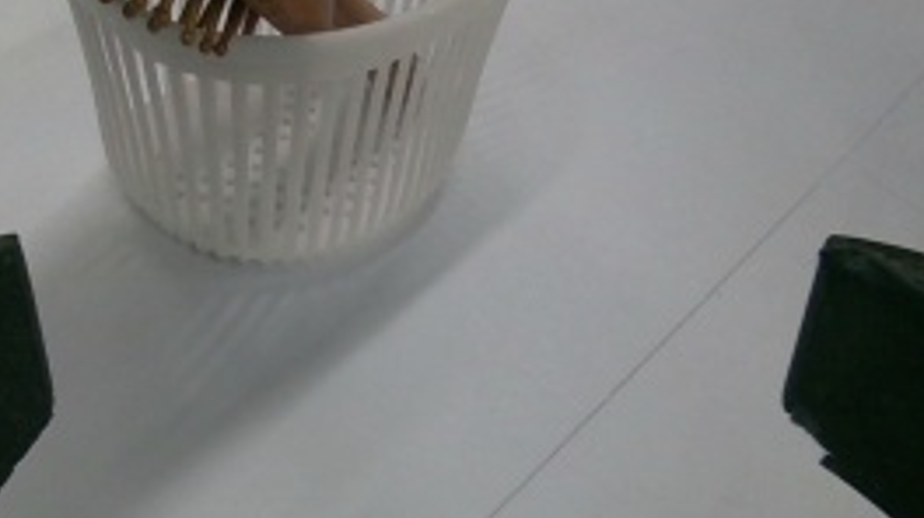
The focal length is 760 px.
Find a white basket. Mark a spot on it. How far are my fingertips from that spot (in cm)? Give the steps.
Where the fingertips would meet: pixel (397, 299), depth ≈ 10.8 cm
White basket: pixel (299, 131), depth ≈ 18.8 cm
Forward = object depth − fingertip depth = 18.8 − 10.8 = 8.0 cm
Right of the fingertips ≈ -2.1 cm
Down from the fingertips ≈ -4.5 cm
Total distance = √(forward² + right² + down²) = √(8.0² + (-2.1)² + (-4.5)²) = 9.4 cm
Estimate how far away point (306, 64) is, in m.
0.169
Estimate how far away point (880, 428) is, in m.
0.077
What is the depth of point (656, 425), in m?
0.237
